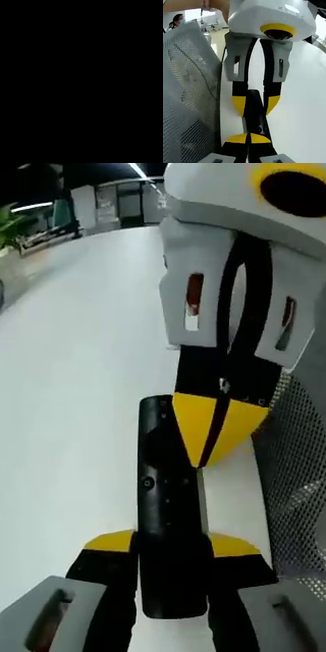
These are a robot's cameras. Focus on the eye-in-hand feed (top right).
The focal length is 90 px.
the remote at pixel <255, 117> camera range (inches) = 5
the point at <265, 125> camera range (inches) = 5
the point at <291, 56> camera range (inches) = 14
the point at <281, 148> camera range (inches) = 4
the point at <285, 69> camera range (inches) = 5
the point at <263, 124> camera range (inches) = 5
